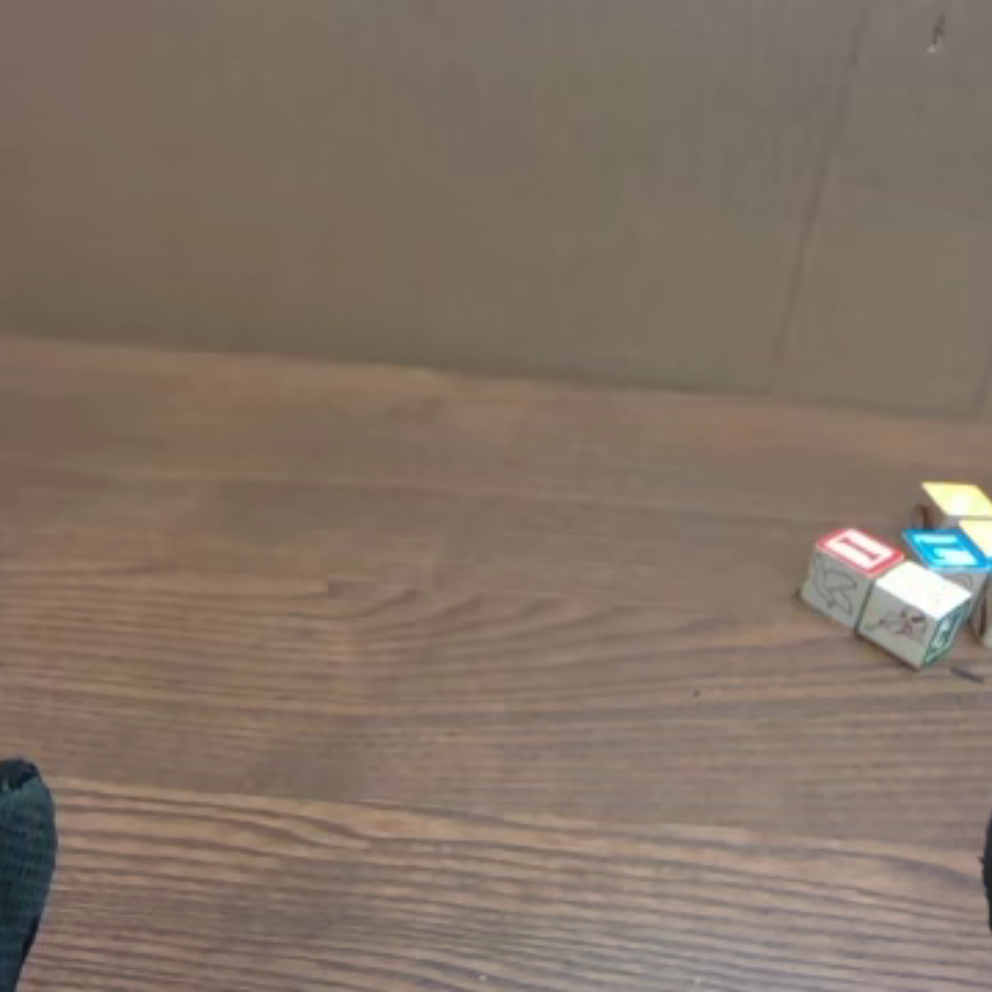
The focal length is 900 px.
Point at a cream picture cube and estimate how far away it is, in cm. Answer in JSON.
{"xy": [918, 607], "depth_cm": 37.1}
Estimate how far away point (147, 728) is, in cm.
32.1
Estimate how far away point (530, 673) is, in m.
0.36
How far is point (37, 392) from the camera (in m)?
0.55
